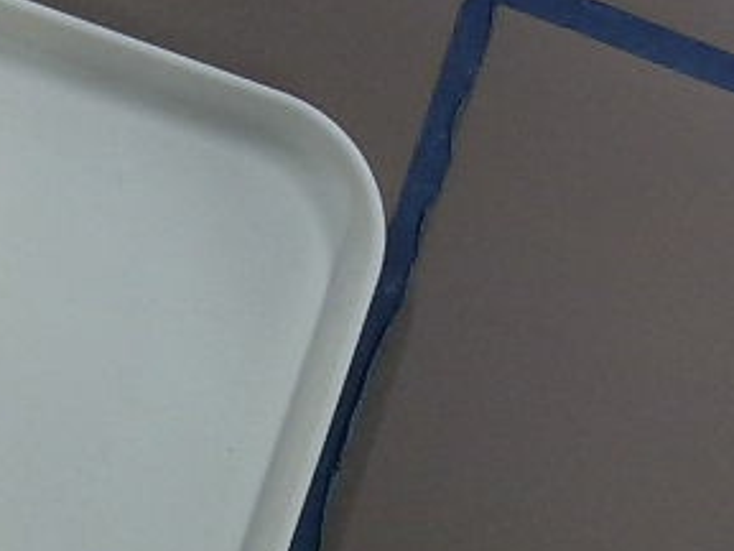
| the surface at (582, 381) camera range | 303 millimetres. |
| the surface at (539, 113) observed depth | 308 millimetres. |
| the surface at (513, 8) distance to camera | 310 millimetres. |
| line length the surface at (281, 493) to the surface at (465, 116) | 106 millimetres. |
